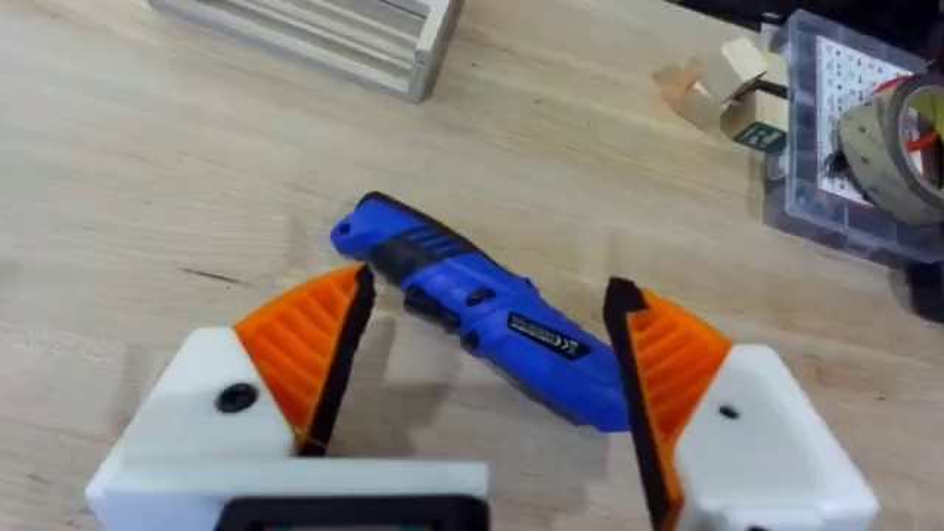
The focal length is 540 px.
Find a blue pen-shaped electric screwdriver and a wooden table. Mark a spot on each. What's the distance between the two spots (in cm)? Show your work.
Blue pen-shaped electric screwdriver: pixel (480, 313), depth ≈ 28.9 cm
Wooden table: pixel (133, 176), depth ≈ 31.1 cm
Difference across the image ≈ 21.4 cm
Depth difference = 31.1 - 28.9 = 2.2 cm
Straight-line distance = sqrt(difference across the image^2 + depth difference^2) = sqrt(21.4^2 + 2.2^2) = 21.5 cm
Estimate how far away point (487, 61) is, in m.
0.398
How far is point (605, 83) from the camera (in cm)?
41.8
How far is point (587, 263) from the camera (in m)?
0.364
